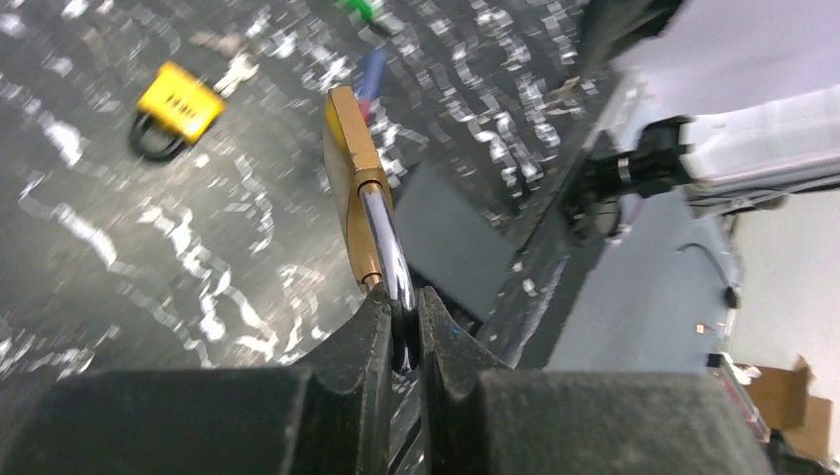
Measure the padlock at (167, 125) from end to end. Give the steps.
Actual span: about 7.0 cm
Edges: (146, 157), (198, 79)
Span in the image = sqrt((198 - 146)^2 + (157 - 79)^2) = 94 px
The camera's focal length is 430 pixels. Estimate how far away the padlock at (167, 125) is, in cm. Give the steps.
Depth = focal length * actual span / span in the image = 430 * 7.0 / 94 = 32.0 cm
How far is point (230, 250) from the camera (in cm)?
34.3
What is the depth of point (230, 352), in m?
0.333
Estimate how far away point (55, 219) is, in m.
0.280
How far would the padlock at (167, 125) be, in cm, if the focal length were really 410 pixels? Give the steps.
Depth = focal length * actual span / span in the image = 410 * 7.0 / 94 = 30.5 cm
